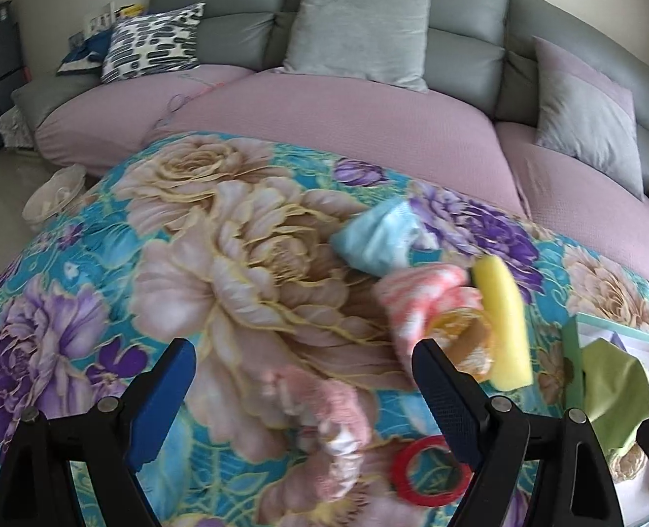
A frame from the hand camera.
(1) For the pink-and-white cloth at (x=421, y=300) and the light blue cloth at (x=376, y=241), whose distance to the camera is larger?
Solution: The light blue cloth is farther.
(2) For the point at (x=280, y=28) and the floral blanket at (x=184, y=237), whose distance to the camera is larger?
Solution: The point at (x=280, y=28) is farther.
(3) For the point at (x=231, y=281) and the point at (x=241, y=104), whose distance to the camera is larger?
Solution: The point at (x=241, y=104) is farther.
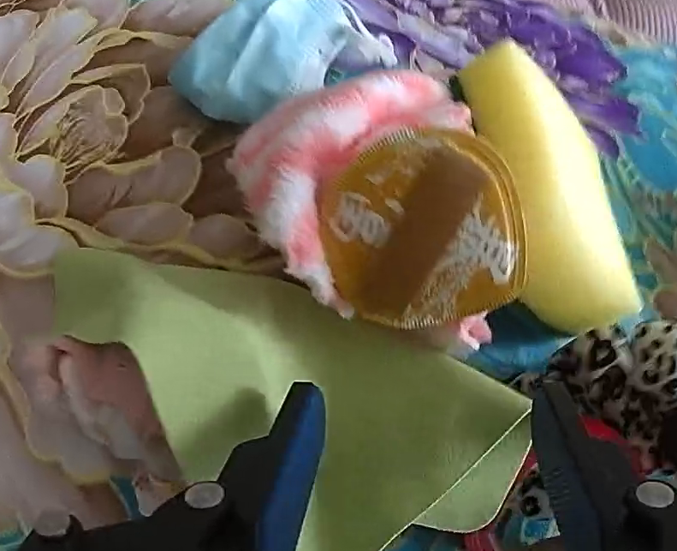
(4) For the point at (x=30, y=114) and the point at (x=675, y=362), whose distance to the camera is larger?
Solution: The point at (x=30, y=114) is farther.
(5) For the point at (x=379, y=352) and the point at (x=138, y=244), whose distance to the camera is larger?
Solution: The point at (x=138, y=244) is farther.
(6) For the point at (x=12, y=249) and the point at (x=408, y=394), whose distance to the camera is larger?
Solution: The point at (x=12, y=249) is farther.
